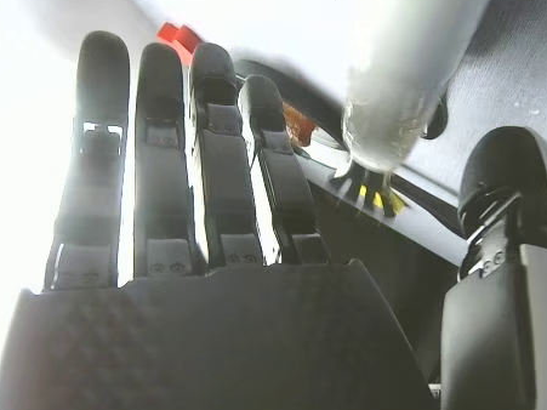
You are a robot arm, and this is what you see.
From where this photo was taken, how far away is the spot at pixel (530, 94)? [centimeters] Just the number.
14.5
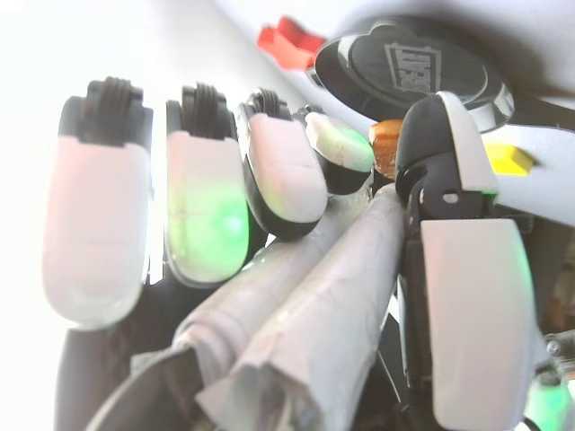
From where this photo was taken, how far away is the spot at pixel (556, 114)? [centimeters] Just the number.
18.0
